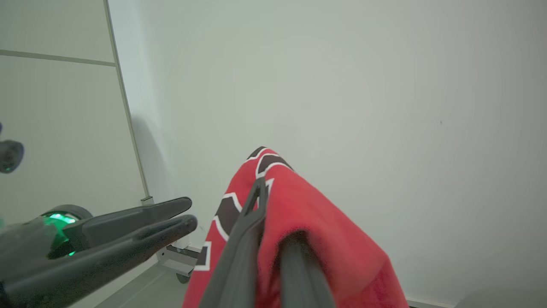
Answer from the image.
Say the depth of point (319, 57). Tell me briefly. I'd say 22.5 in.
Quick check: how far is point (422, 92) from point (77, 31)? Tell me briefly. 35.0 in
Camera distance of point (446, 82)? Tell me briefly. 17.7 in from the camera.
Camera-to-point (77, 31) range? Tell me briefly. Depth: 20.3 in.
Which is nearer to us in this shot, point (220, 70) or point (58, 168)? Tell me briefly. I'd say point (58, 168).
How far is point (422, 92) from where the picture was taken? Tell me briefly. Point (422, 92) sits about 18.8 in away.
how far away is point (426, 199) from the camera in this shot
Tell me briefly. It's 20.7 in away.
